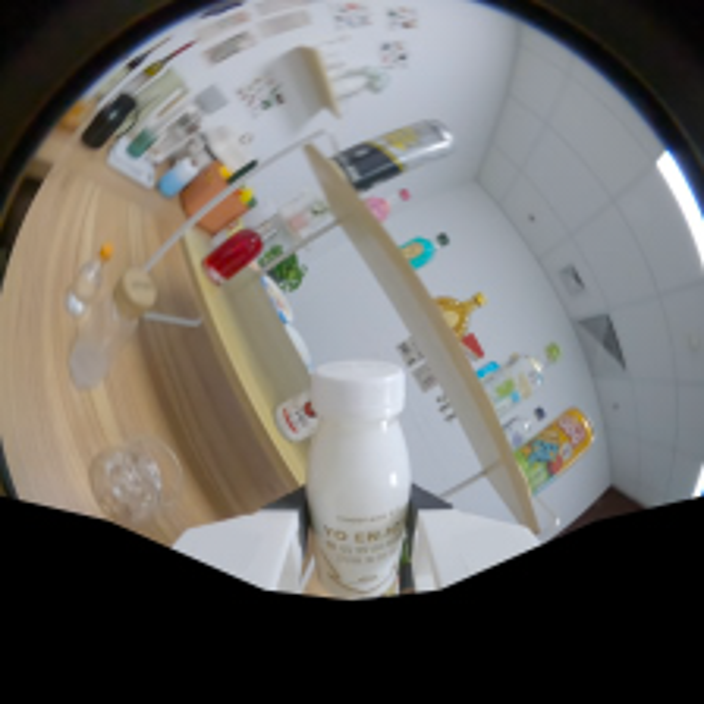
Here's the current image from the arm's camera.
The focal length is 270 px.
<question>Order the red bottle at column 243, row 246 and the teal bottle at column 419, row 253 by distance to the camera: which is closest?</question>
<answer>Pretty sure it's the red bottle.</answer>
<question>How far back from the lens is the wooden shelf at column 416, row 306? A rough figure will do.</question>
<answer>I'd say 22 cm.</answer>
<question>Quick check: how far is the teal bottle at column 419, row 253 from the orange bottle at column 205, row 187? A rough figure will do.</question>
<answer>Just about 65 cm.</answer>
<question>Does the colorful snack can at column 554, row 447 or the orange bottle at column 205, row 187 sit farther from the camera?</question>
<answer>The orange bottle lies farther out.</answer>
